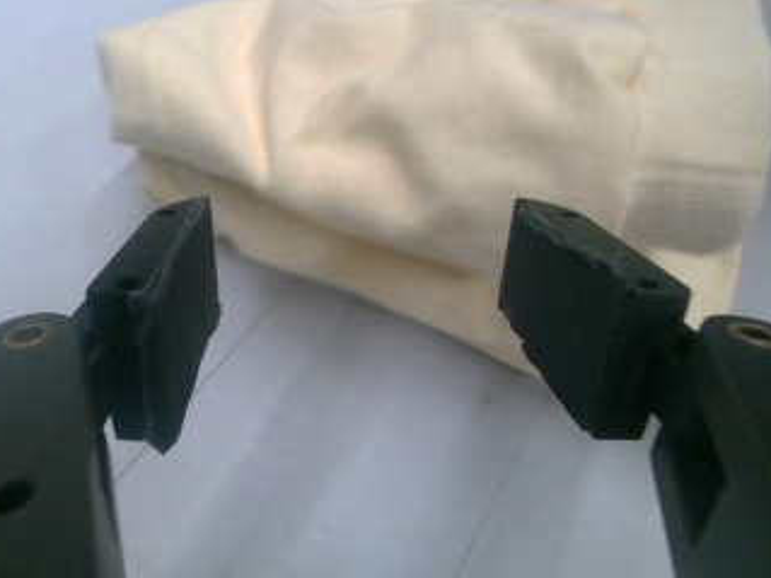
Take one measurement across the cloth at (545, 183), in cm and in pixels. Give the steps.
Real size ≈ 17.0 cm
Edges: (146, 183), (764, 183)
Apparent size = 764 − 146 = 618 px
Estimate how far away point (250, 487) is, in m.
0.153
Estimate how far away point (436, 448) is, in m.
0.164
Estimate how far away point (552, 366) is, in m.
0.095
